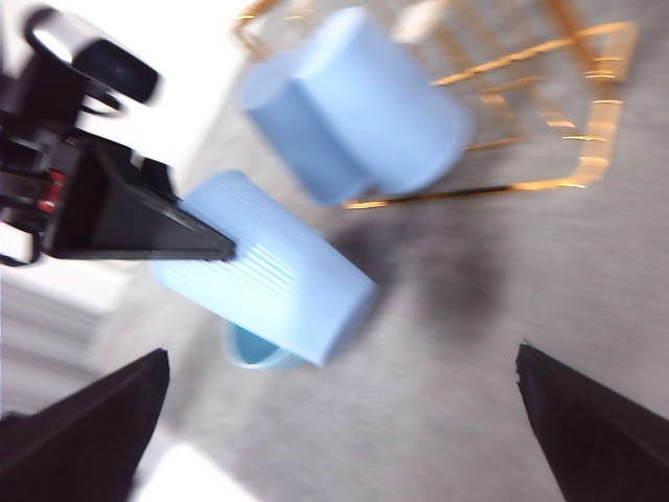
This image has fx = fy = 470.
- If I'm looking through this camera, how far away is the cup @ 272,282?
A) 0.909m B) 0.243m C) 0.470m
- B
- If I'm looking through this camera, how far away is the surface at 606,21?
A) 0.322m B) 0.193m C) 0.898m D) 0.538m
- A
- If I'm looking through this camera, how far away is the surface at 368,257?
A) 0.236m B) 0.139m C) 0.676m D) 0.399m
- D
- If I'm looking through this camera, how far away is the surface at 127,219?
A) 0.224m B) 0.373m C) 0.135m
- A
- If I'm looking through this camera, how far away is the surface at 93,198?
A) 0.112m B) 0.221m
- B
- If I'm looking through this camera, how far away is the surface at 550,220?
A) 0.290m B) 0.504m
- A
